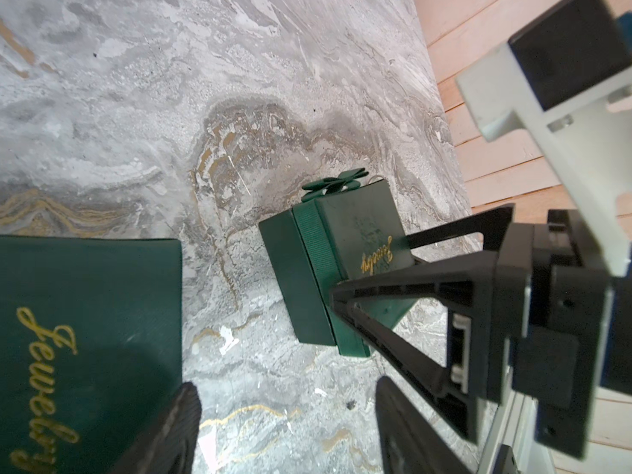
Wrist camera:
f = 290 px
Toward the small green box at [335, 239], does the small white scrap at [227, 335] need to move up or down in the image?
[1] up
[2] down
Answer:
1
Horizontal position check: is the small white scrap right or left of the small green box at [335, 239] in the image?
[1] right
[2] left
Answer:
2
